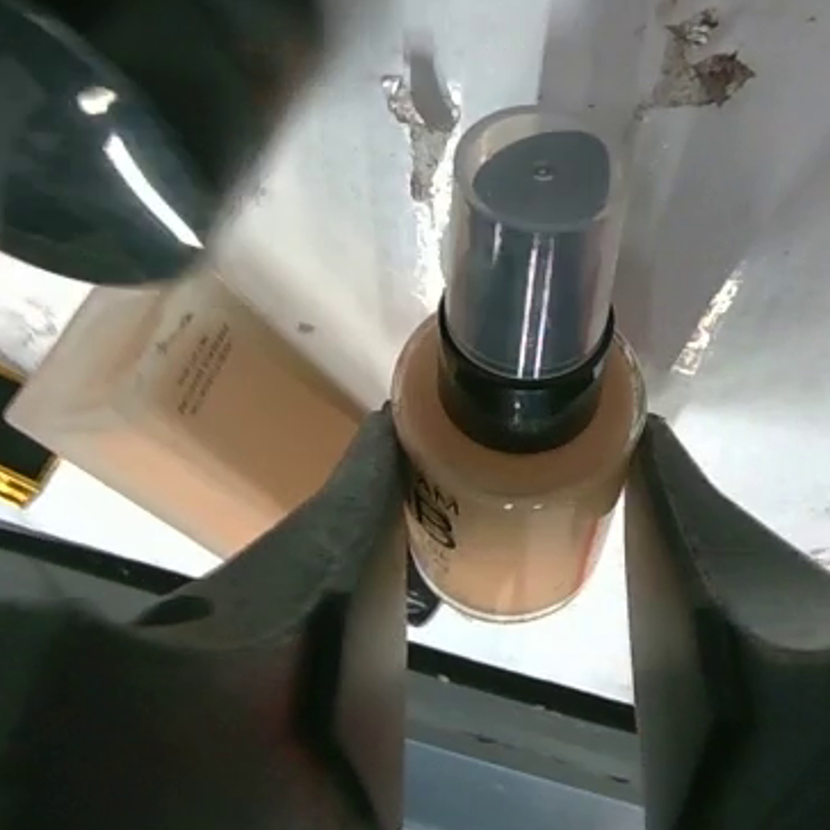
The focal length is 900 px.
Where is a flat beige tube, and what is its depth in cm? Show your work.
Location: (188, 418)
Edge pixels: (127, 495), (259, 315)
Span in the image = √((259 − 127)² + (495 − 315)²) = 223 px
True span ≈ 4.0 cm
Depth = focal length × true span ÷ span in the image = 900 × 4.0 ÷ 223 = 16.1 cm
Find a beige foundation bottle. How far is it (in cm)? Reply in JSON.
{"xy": [498, 500], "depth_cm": 11.7}
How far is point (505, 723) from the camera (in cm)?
36.6
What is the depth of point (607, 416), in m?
0.12
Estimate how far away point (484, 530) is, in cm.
12.3
